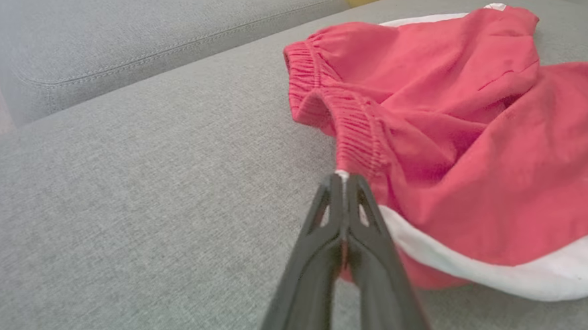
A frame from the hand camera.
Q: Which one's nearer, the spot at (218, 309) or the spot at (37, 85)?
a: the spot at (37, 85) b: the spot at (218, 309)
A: b
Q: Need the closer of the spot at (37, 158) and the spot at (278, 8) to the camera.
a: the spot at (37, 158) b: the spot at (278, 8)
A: a
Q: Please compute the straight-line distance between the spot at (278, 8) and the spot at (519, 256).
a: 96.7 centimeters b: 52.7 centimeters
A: b
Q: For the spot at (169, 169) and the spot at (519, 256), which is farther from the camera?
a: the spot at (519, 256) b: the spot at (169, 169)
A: b
